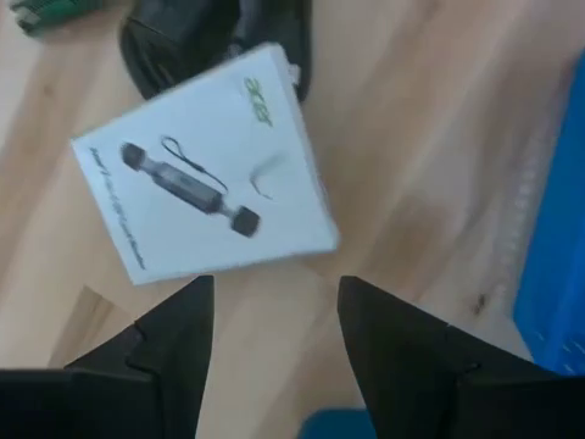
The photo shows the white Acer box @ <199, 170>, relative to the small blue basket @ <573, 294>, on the left.
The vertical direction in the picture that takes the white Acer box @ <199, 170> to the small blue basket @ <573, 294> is down.
